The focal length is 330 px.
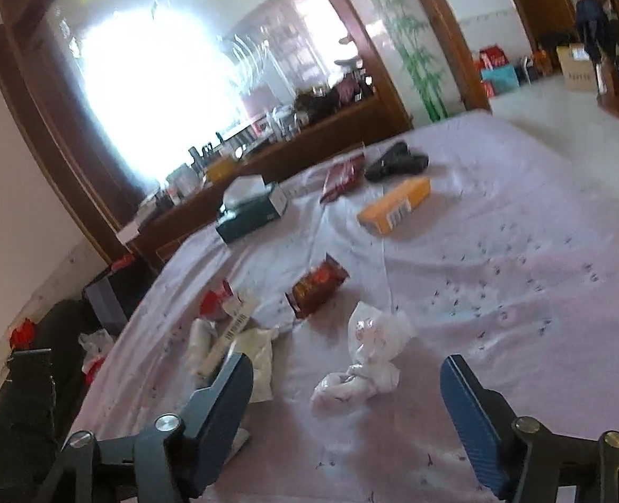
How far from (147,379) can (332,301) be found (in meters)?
0.303

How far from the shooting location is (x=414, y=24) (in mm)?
798

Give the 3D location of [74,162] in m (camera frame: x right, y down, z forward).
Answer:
(-1.068, -0.412, 1.154)

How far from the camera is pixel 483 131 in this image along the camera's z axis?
0.507 meters

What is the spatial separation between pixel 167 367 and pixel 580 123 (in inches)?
114.58

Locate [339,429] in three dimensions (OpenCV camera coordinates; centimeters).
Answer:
(2.0, 13.3, 21.7)

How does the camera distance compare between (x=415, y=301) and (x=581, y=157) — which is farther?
(x=581, y=157)

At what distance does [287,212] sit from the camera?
659 mm

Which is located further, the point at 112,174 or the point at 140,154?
the point at 140,154

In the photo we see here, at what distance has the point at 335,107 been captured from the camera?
90.5cm

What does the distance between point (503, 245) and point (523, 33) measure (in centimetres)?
469.9

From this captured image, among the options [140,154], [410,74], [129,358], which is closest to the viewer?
[129,358]

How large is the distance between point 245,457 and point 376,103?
0.890 m

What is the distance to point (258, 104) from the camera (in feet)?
7.054

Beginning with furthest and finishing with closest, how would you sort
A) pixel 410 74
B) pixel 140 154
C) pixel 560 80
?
1. pixel 560 80
2. pixel 140 154
3. pixel 410 74

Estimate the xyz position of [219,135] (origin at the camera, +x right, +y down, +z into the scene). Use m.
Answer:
(-0.325, -0.411, 1.081)

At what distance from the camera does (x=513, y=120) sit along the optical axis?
2.338m

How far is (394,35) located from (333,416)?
104.0cm

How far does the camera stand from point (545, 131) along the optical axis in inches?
75.40

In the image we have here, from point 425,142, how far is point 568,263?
44.9 cm

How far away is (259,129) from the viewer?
1.060 metres

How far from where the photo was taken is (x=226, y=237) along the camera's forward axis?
2.267 ft
